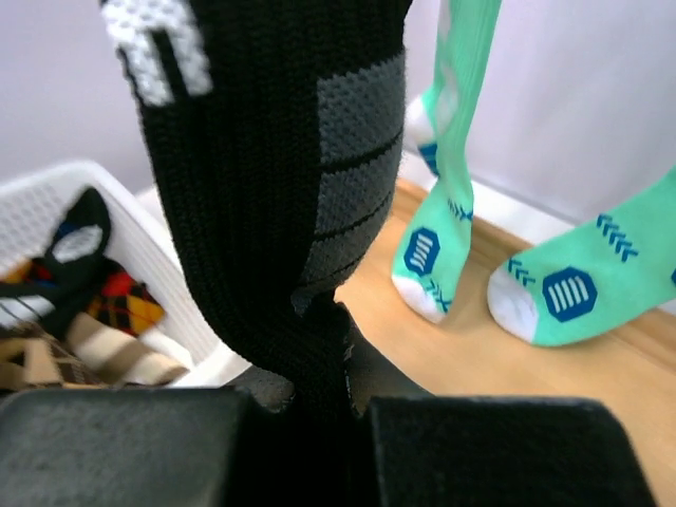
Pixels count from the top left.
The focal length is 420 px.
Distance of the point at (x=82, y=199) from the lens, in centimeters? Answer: ~45.5 centimeters.
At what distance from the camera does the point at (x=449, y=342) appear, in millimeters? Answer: ~388 millimeters.
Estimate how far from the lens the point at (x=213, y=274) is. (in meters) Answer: ~0.065 meters.
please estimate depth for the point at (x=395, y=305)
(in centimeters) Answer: ~42.3 centimeters.
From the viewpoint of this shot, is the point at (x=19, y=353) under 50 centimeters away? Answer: Yes.
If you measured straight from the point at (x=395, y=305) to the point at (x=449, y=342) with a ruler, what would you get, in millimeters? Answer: ~65 millimeters.
